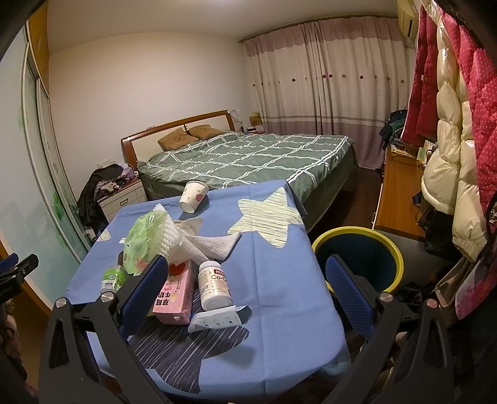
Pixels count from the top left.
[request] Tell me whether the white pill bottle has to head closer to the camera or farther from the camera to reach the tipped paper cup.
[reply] farther
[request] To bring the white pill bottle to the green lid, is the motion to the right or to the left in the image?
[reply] left
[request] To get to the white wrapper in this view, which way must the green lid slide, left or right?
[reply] right
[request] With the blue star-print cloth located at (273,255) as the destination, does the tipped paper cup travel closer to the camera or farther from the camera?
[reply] closer
